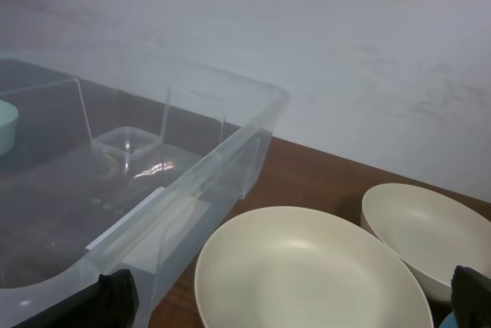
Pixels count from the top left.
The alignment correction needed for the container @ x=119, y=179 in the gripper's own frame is 0.217 m to the left and 0.103 m down.
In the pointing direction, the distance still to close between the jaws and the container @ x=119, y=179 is 0.286 m.
